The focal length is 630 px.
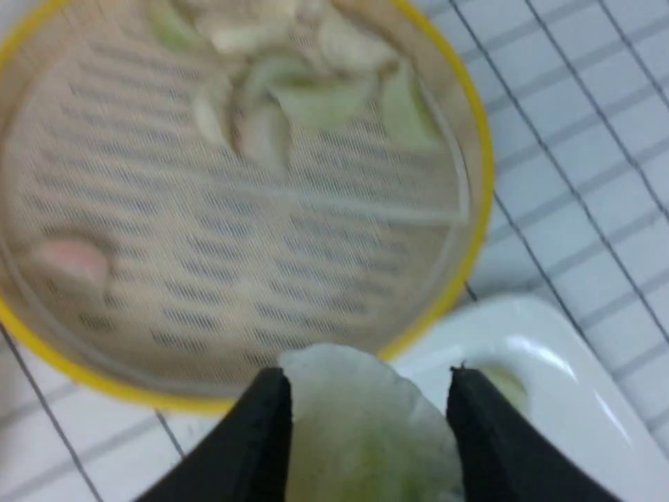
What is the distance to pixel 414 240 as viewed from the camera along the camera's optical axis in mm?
342

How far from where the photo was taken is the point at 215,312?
0.326 m

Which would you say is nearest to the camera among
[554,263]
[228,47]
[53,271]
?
[53,271]

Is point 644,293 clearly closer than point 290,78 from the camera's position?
No

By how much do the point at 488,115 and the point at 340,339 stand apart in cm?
18.4

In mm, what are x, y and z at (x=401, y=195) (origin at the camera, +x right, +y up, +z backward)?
(37, 31, -347)

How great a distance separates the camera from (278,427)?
93 mm

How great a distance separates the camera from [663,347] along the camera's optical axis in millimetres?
392

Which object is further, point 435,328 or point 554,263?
point 554,263

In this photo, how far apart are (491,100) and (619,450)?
0.230m

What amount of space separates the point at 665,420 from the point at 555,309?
0.337 feet

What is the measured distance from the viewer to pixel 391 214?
345mm

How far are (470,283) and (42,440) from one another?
0.834 ft

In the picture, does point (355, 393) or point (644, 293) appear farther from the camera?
point (644, 293)

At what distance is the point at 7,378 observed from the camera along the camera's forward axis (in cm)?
34.2

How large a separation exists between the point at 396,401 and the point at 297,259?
229 mm

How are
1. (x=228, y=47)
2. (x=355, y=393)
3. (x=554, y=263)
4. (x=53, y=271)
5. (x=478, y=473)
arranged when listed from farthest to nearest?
1. (x=554, y=263)
2. (x=228, y=47)
3. (x=53, y=271)
4. (x=355, y=393)
5. (x=478, y=473)

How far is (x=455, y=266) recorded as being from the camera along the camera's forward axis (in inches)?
12.65

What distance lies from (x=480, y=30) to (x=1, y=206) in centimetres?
30.9

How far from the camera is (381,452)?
0.104 m

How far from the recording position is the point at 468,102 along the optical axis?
1.068 ft

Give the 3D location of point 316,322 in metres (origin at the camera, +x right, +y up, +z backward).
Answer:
(-0.009, -0.038, -0.330)

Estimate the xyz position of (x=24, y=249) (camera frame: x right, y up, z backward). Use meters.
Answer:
(-0.146, 0.000, -0.304)
